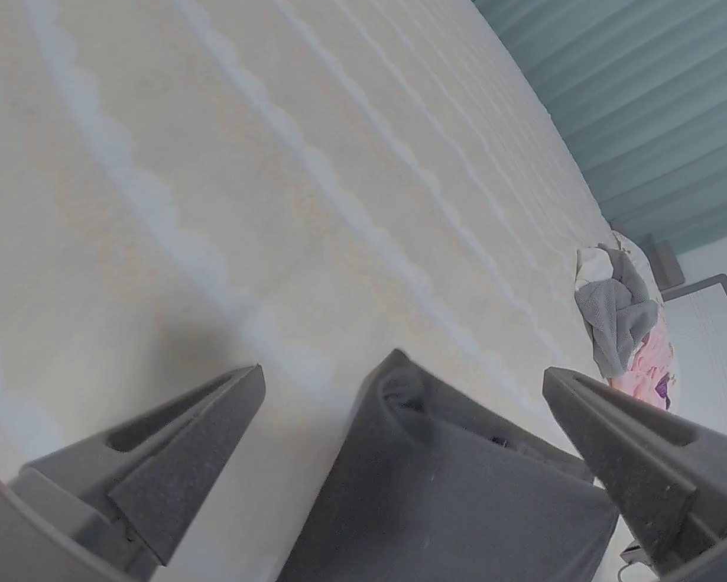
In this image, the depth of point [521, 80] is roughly 69.7 cm.
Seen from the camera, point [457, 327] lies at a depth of 18.8 cm.
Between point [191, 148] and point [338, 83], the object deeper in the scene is point [338, 83].
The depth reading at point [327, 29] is 17.7 cm.
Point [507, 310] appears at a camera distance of 23.4 cm.
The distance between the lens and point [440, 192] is 21.3 cm.
